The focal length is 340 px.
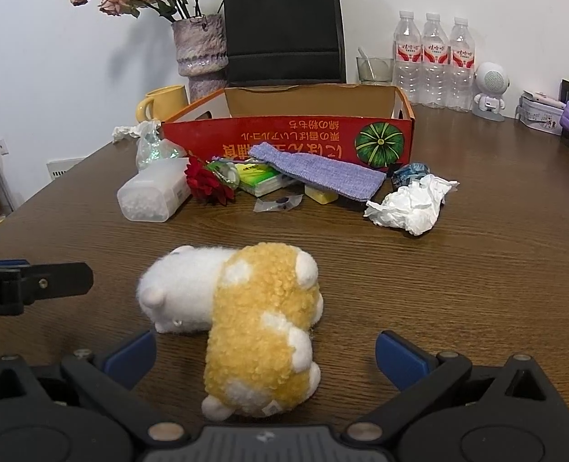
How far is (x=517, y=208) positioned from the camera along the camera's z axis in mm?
321

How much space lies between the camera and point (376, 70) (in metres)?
0.686

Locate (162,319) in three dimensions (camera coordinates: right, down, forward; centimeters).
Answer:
(-7.7, 5.6, 19.9)

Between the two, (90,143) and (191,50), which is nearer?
(191,50)

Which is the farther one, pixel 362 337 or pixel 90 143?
pixel 90 143

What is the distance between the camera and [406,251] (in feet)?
0.901

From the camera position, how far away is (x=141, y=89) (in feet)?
2.993

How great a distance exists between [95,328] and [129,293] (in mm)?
43

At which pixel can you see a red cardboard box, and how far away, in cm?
(289, 138), 40.4 cm

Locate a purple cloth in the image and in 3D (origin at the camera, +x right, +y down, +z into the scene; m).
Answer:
(320, 172), at (0.037, -0.060, 0.346)

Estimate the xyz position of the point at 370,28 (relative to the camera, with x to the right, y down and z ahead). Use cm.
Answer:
(20.5, -47.7, 67.5)

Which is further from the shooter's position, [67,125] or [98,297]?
[67,125]

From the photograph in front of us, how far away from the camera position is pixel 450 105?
2.268 feet

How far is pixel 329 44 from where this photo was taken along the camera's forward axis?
0.621m

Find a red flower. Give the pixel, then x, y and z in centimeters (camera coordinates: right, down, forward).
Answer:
(208, 184), at (-7.7, -4.9, 33.8)

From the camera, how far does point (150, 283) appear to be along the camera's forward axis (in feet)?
0.644

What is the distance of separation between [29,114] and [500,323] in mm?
1625

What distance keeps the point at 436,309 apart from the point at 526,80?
0.759 metres

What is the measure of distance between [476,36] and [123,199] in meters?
0.799

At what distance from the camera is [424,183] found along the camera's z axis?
30.8 centimetres
